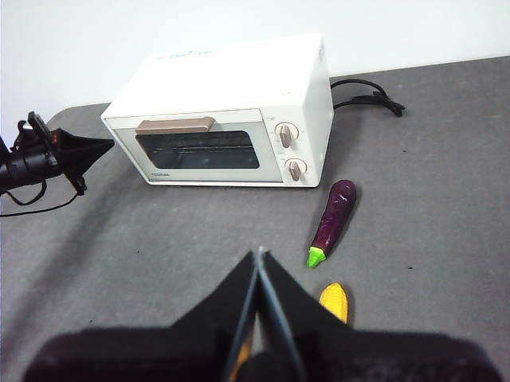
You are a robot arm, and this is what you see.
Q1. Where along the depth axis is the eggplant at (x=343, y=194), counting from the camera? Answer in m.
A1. 0.582 metres

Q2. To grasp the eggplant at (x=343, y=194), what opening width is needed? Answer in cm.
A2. 3.8 centimetres

